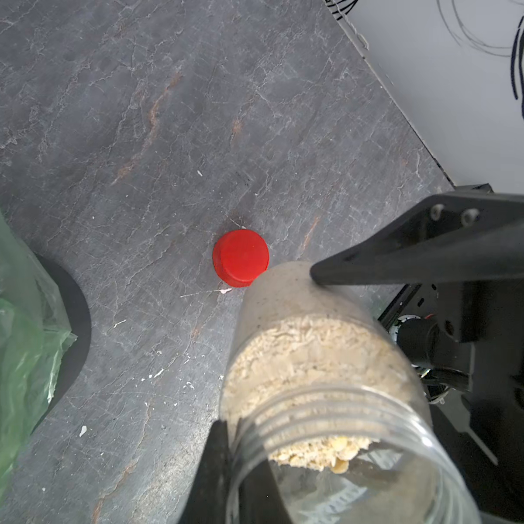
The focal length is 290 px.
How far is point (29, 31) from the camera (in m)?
0.354
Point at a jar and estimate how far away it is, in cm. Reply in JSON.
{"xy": [323, 402], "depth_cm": 9.1}
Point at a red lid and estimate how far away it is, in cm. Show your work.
Location: (242, 253)
Edge pixels: (219, 276), (261, 237)
Span in pixels = √((261 − 219)² + (276 − 237)²) = 57 px
Real span ≈ 7.1 cm
Depth = focal length × real span ÷ span in pixels = 290 × 7.1 ÷ 57 = 36.1 cm
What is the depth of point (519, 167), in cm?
46.7
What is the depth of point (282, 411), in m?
0.090
